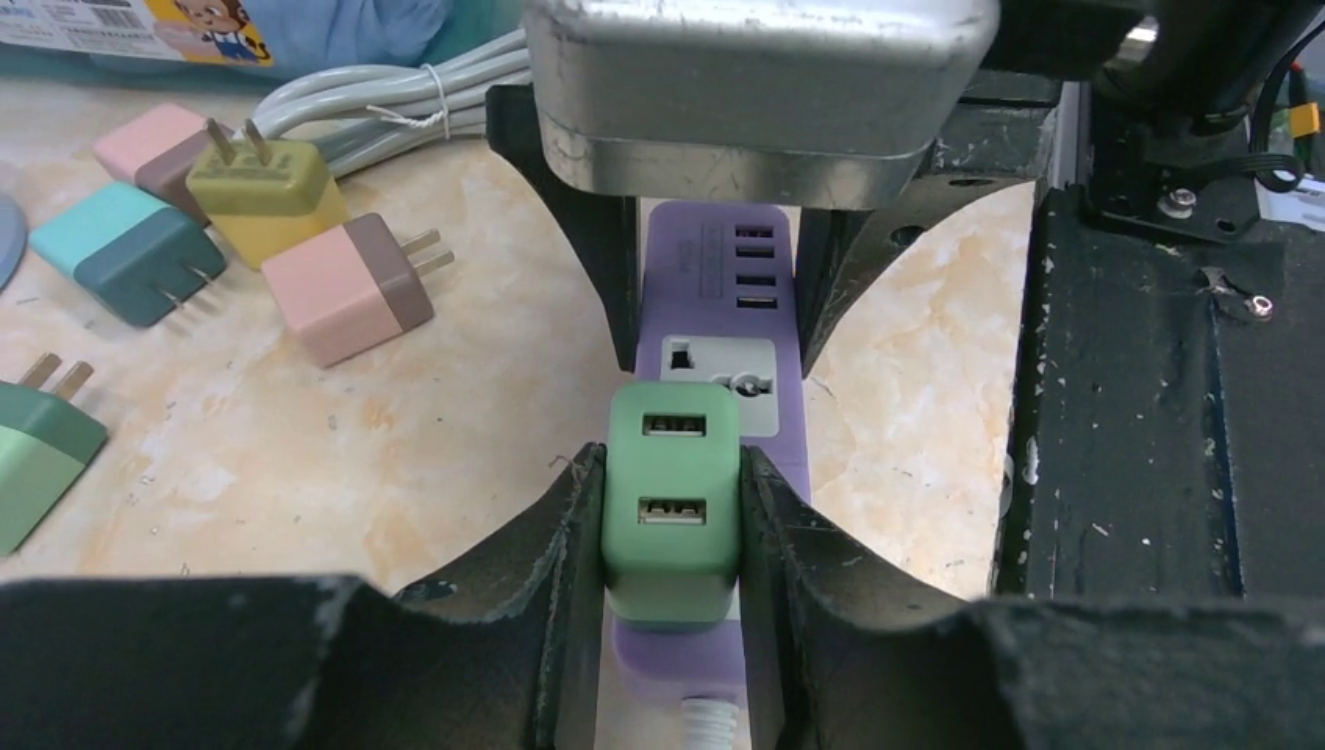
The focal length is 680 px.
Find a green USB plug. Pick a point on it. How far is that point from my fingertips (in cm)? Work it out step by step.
Where the fingertips would meet: pixel (673, 463), depth ≈ 14.9 cm
Green USB plug: pixel (672, 516), depth ≈ 12.3 cm
Forward = object depth - fingertip depth = 12.3 - 14.9 = -2.6 cm
Right of the fingertips ≈ 0.0 cm
Down from the fingertips ≈ 0.6 cm
Distance = √(forward² + right² + down²) = √((-2.6)² + 0.0² + 0.6²) = 2.7 cm
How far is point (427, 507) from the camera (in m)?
0.215
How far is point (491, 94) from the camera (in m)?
0.114
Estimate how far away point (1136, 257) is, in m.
0.278
